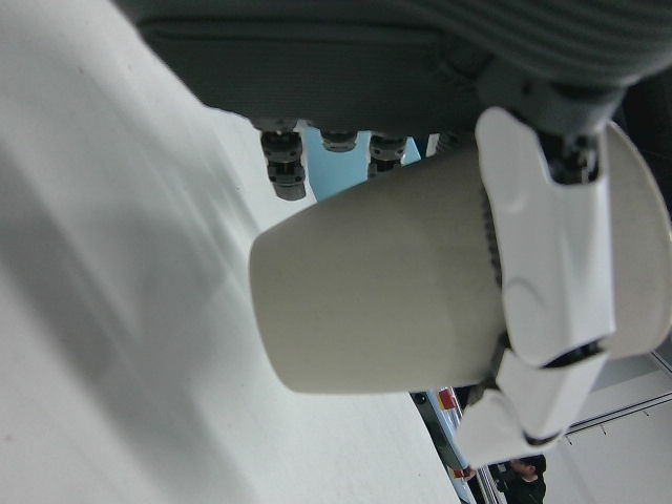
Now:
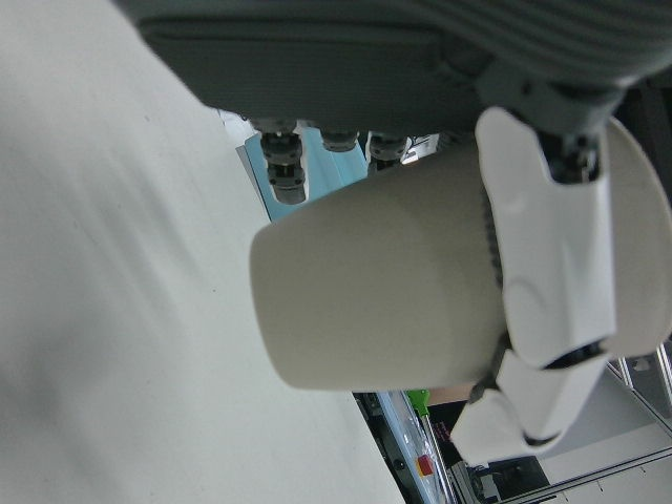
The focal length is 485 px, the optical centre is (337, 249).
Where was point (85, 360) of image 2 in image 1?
[99, 219]
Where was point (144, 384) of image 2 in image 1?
[168, 262]
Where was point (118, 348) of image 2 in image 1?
[136, 216]
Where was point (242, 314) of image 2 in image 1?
[265, 219]
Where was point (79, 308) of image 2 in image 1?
[88, 160]
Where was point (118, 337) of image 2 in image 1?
[135, 205]
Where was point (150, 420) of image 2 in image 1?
[178, 301]
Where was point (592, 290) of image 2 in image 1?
moved
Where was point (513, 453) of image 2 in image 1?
on the gripper
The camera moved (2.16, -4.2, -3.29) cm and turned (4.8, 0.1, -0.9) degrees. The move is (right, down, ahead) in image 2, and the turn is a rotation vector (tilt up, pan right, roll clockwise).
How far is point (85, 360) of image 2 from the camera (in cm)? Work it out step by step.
Same point in image 1: (99, 219)
Lens distortion: small
Corrected for the turn = (99, 219) rotated by (-4.8, -0.1, 0.9) degrees = (99, 256)
Parallax in y = 256 − 360 = -104 px
Pixels from centre = 256 − 249 = 7 px
Depth = (focal length × move down − pixels from centre × move ahead) / parallax = (485 × (-4.2) − 7 × (-3.29)) / (-104) = (-2037 − (-23.03)) / (-104) = -2013.97 / (-104) = 19.4 cm
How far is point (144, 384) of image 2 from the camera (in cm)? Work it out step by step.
Same point in image 1: (168, 262)
Lens distortion: small
Corrected for the turn = (168, 262) rotated by (-4.8, -0.1, 0.9) degrees = (166, 300)
Parallax in y = 300 − 384 = -84 px
Pixels from centre = 300 − 249 = 51 px
Depth = (focal length × move down − pixels from centre × move ahead) / parallax = (485 × (-4.2) − 51 × (-3.29)) / (-84) = (-2037 − (-167.79)) / (-84) = -1869.21 / (-84) = 22.3 cm
